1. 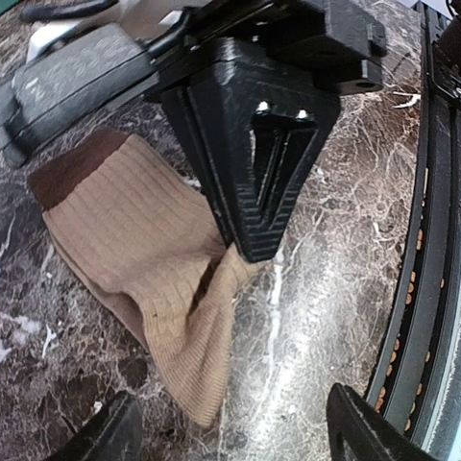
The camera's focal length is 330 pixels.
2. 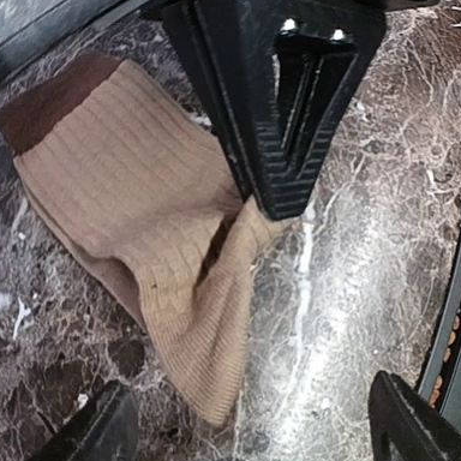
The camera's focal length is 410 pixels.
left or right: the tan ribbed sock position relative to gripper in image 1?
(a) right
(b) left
b
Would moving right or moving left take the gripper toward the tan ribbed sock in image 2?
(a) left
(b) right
a
